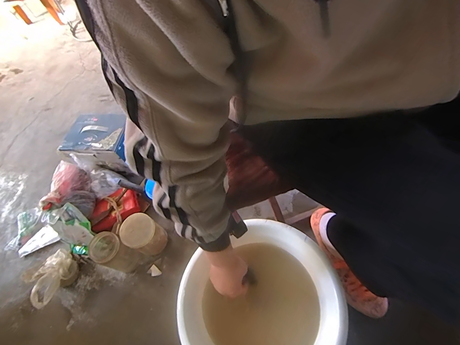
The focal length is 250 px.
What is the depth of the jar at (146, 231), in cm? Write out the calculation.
Opposite edges: (122, 222), (166, 245)
Actual size ≈ 13.5 cm
Size in pixels = √((166 - 122)² + (245 - 222)²) = 50 px
Depth = focal length × actual size / size in pixels = 250 × 13.5 / 50 = 67.5 cm
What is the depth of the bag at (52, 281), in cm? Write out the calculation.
Opposite edges: (29, 297), (77, 264)
Actual size ≈ 16.0 cm
Size in pixels = √((77 - 29)² + (297 - 264)²) = 58 px
Depth = focal length × actual size / size in pixels = 250 × 16.0 / 58 = 69.0 cm
